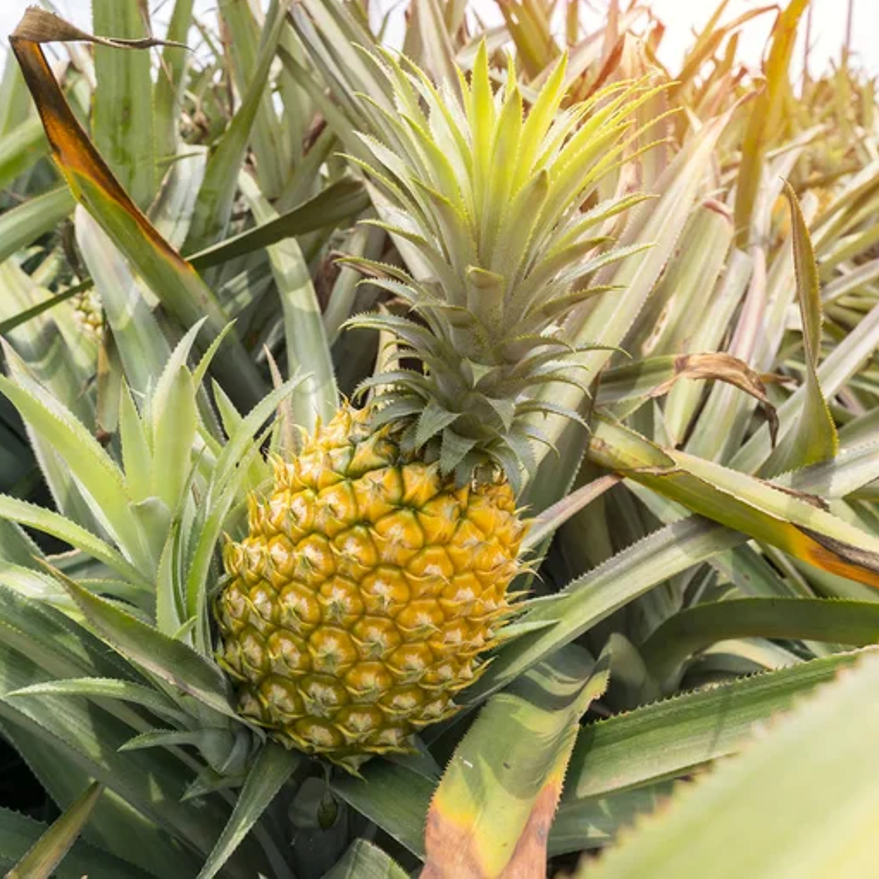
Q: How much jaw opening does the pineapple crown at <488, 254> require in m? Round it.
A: 0.12
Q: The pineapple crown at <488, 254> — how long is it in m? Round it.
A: 0.18
